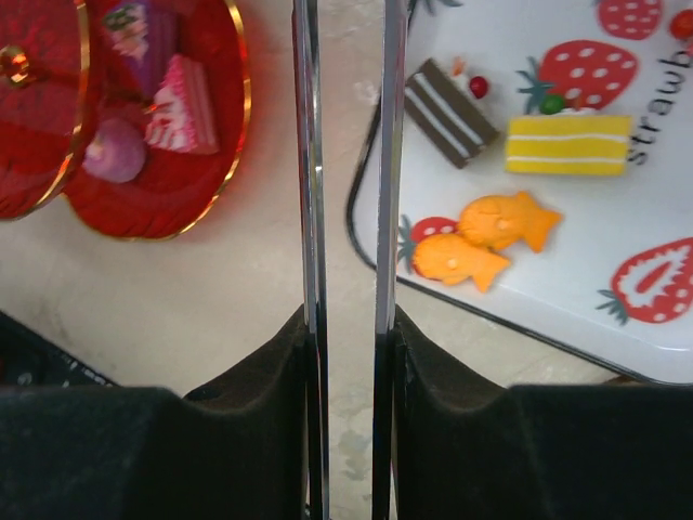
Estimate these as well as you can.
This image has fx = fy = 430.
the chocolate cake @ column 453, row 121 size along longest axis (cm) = 6.4
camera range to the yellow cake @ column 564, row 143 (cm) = 24.2
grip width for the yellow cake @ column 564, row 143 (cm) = 3.3
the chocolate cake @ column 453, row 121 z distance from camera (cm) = 26.0
